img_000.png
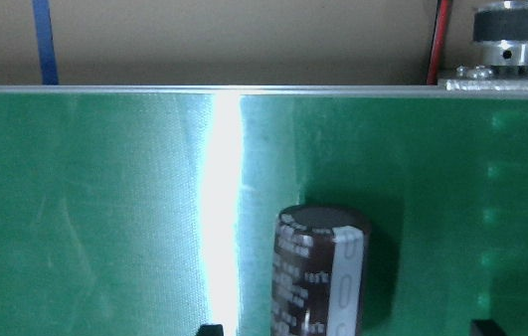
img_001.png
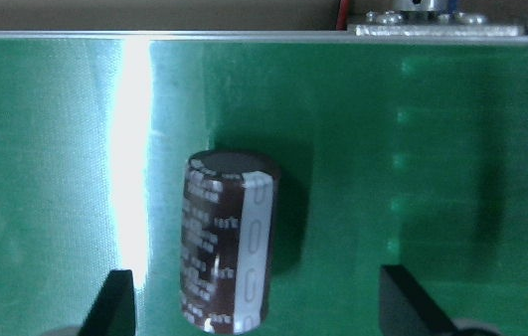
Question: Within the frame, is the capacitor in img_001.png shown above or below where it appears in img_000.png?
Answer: Above

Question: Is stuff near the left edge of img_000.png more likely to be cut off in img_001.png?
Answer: Yes

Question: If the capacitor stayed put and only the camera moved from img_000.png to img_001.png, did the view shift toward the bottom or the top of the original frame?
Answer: The bottom

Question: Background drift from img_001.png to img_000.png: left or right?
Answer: Right

